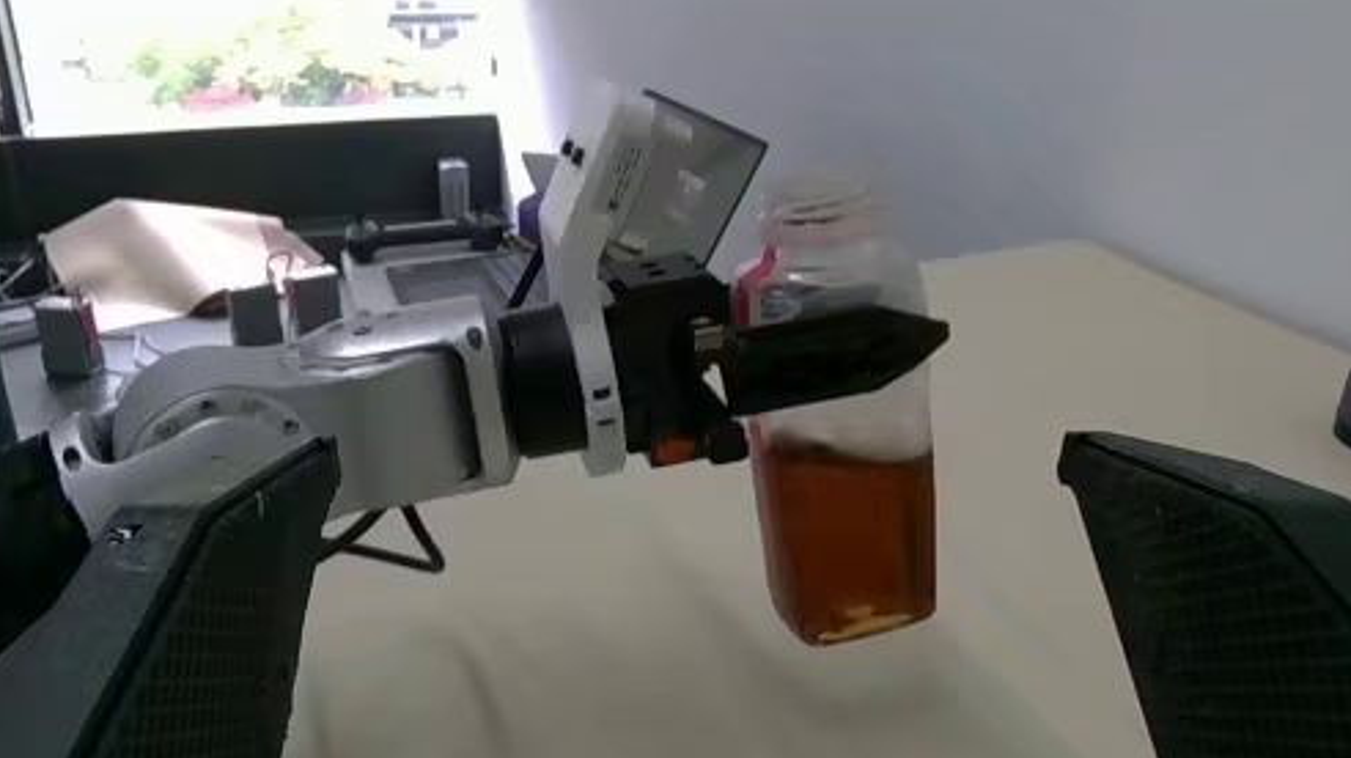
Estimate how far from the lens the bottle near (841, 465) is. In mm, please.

Approximately 344 mm.

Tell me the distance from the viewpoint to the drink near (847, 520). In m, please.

I'd estimate 0.352 m.

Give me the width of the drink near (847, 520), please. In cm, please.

5.7 cm, roughly.

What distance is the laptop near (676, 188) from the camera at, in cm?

The camera is 30.6 cm from the laptop near (676, 188).

